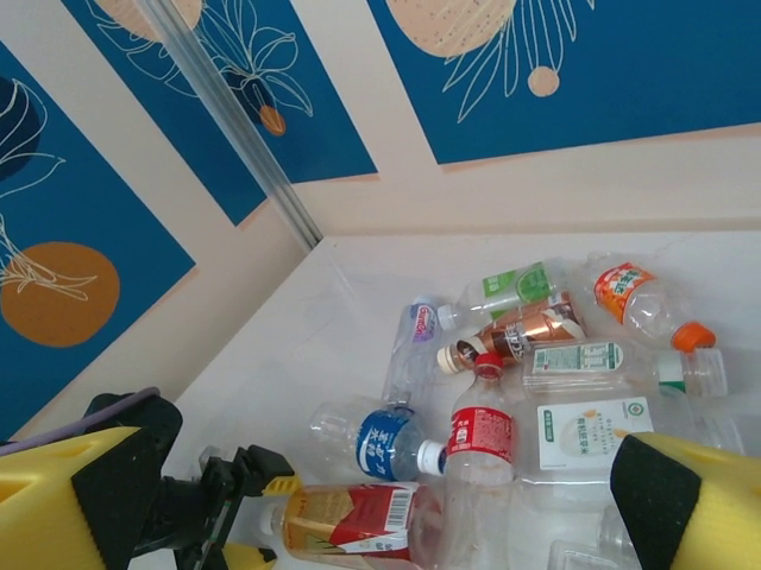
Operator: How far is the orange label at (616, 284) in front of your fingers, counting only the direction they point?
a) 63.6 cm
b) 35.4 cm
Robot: b
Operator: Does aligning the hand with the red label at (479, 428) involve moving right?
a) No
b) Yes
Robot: b
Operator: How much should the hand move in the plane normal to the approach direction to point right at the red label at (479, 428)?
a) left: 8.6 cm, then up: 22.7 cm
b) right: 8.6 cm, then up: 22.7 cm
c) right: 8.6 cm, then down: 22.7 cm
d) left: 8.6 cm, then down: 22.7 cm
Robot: c
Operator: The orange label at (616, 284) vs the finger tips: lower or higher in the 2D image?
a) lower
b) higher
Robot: b
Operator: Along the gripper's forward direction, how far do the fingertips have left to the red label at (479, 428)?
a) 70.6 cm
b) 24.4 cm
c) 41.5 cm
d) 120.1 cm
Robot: b
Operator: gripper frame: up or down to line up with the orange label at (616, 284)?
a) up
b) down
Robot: b
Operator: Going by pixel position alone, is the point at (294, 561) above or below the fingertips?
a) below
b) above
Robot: a
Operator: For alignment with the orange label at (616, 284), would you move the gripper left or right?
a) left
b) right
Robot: b
